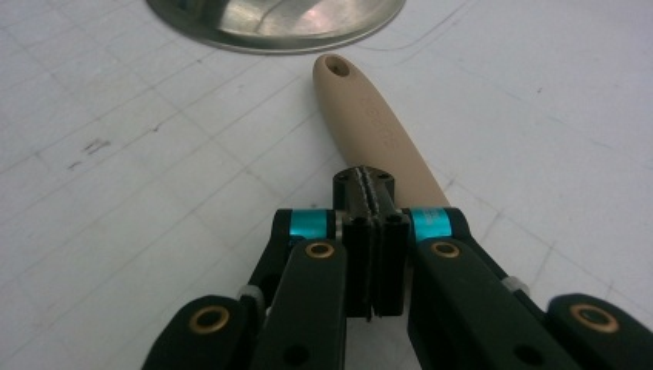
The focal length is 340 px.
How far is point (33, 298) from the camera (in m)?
0.094
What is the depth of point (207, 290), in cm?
9.8
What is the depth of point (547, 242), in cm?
11.2
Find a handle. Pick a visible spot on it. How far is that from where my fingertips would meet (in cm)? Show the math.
Where the fingertips would meet: pixel (352, 204), depth ~ 11.2 cm
Handle: pixel (375, 144), depth ~ 9.8 cm
Ahead = object depth - fingertip depth = 9.8 - 11.2 = -1.4 cm
Right of the fingertips ~ 0.5 cm
Down from the fingertips ~ -1.8 cm
Straight-line distance = sqrt(ahead**2 + right**2 + down**2) = sqrt((-1.4)**2 + 0.5**2 + (-1.8)**2) = 2.3 cm
